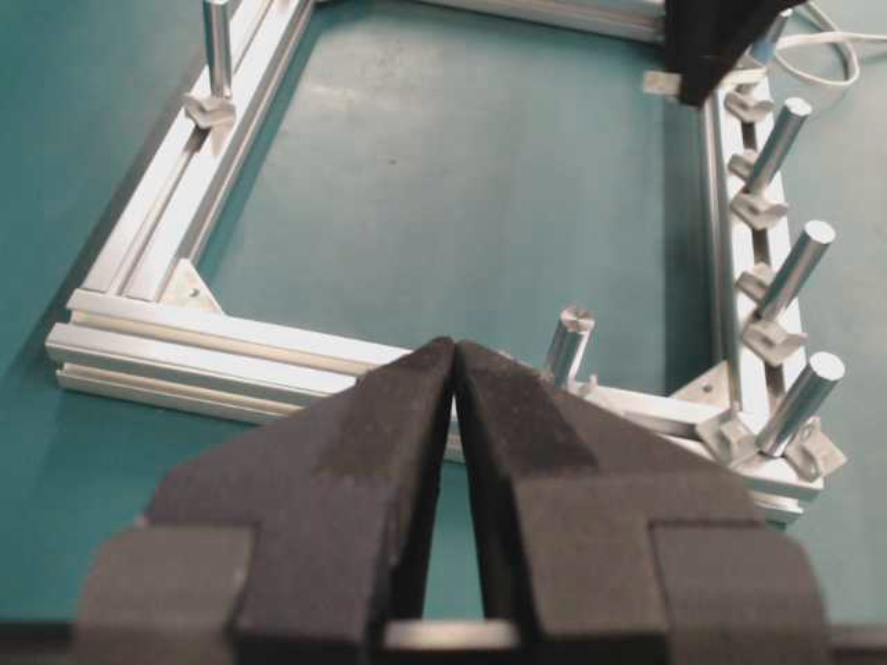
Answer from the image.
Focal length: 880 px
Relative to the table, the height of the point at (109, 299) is 1.1 in.
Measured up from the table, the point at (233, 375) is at 1.1 in.
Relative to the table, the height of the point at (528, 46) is 0.0 in.
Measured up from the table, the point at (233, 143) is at 0.8 in.
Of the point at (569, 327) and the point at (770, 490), the point at (569, 327) is higher.
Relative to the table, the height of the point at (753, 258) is 1.0 in.
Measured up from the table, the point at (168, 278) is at 0.9 in.
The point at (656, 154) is 0.0 in above the table.
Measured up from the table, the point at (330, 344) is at 1.1 in.
